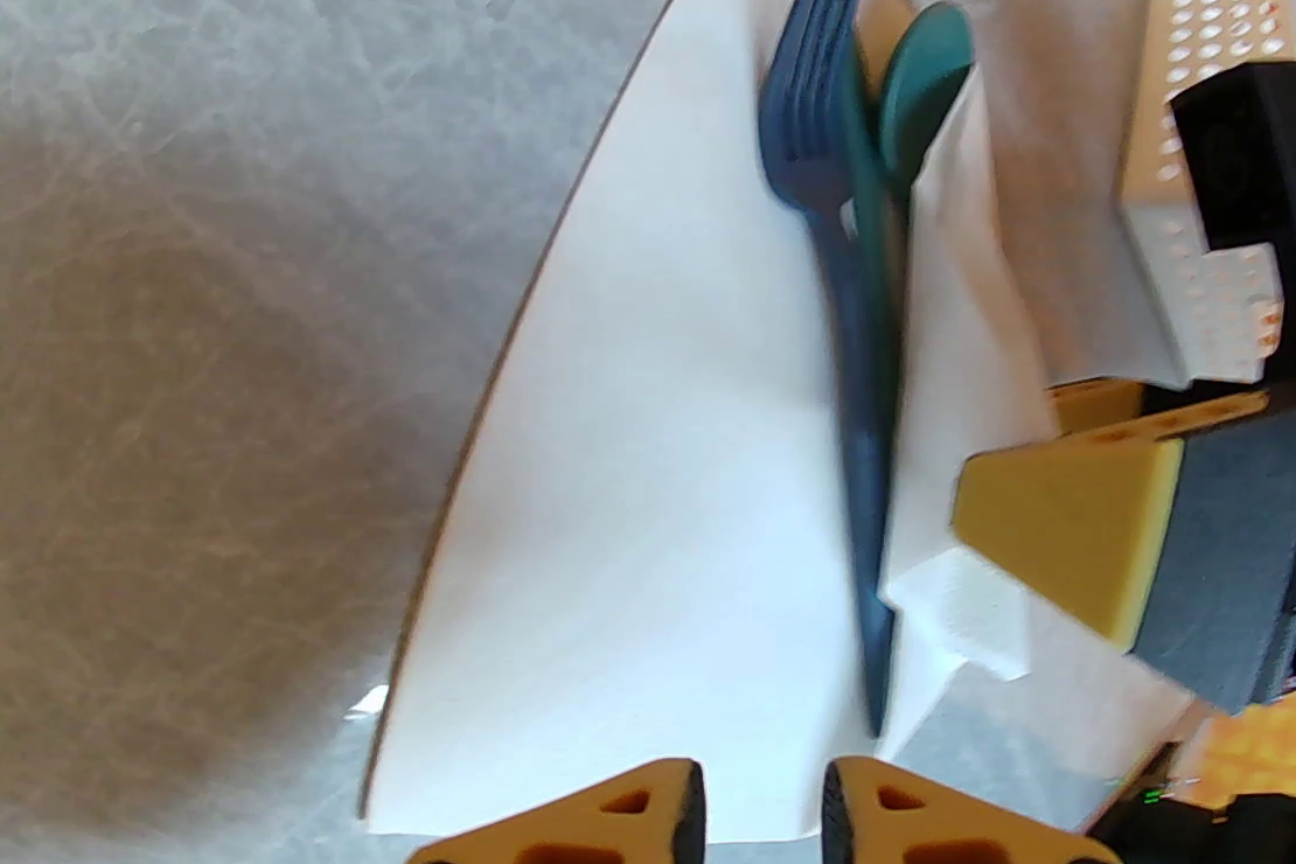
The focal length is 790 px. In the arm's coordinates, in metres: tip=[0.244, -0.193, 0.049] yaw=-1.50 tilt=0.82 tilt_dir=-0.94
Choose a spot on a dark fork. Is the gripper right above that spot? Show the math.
Dark fork: pixel (802, 127)
Spot straight below the gripper: (536, 650)
Error right in the image: about 0.053 m
Error up in the image: about 0.091 m
Image right, in the arm's axes = (cos(yaw), sin(yaw)) = (cos(-1.50), sin(-1.50)) = (0.071, -0.997)
Image up, in the arm's axes = (-sin(yaw), cos(yaw)) = (0.997, 0.071)
Move = error right * image right + error up * image up = 0.053 * (0.071, -0.997) + 0.091 * (0.997, 0.071) = (0.094, -0.046) m
Target = tip + move = (0.244, -0.193) + (0.094, -0.046) = (0.338, -0.239) m
Length of the move = sqrt(0.094^2 + (-0.046)^2) = 0.105 m
Lined up (within 0.02 m)? 0.105 >= 0.02, so no
